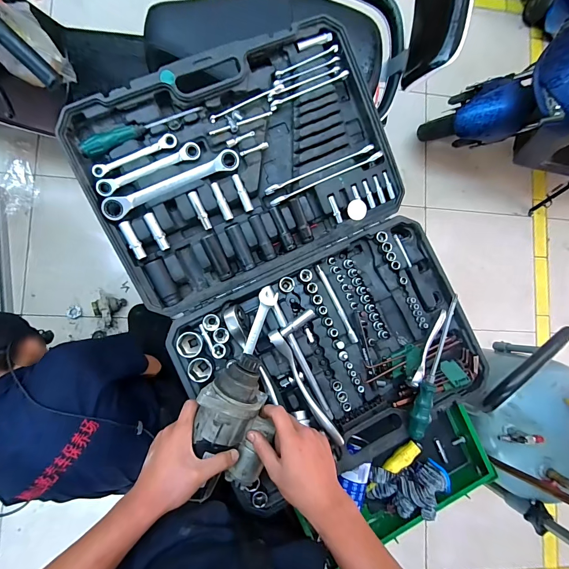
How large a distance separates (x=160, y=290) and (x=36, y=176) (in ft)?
4.094

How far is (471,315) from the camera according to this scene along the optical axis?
1.568 meters

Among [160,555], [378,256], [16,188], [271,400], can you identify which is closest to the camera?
[160,555]

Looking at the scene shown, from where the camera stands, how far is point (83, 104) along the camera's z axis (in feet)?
1.512

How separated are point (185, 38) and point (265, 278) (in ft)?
2.316

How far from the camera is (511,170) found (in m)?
1.552

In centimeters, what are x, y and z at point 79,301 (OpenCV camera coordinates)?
(-87.4, 7.3, 128.9)

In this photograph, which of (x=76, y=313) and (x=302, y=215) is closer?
(x=302, y=215)

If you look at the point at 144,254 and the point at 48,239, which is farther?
the point at 48,239

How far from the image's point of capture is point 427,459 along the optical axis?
62.2cm

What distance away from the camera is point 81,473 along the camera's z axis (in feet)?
2.491

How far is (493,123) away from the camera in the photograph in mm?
1169

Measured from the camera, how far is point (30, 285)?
4.215 ft

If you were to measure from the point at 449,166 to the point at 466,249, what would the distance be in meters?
0.425

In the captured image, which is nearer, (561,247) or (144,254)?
(144,254)

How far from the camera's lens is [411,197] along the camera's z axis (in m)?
1.596

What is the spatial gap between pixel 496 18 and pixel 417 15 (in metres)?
1.500

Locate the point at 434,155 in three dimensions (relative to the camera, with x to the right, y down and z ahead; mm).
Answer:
(733, -628, 1541)

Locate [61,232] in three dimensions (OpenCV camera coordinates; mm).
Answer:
(-983, -227, 1341)

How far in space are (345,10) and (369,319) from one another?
0.754 metres

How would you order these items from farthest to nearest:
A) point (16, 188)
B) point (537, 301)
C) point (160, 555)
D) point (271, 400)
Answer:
point (537, 301), point (16, 188), point (271, 400), point (160, 555)

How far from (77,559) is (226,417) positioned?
0.209m

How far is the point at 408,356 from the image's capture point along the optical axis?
53.9cm
